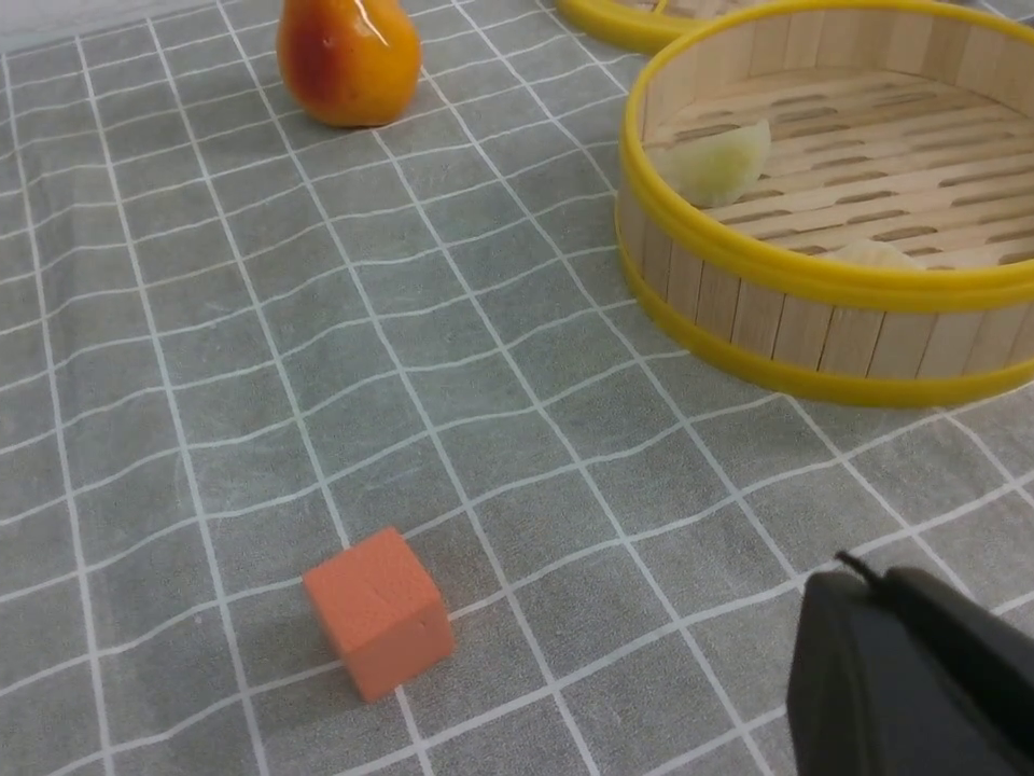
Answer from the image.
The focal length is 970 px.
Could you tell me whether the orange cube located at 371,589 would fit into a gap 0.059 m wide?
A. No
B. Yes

B

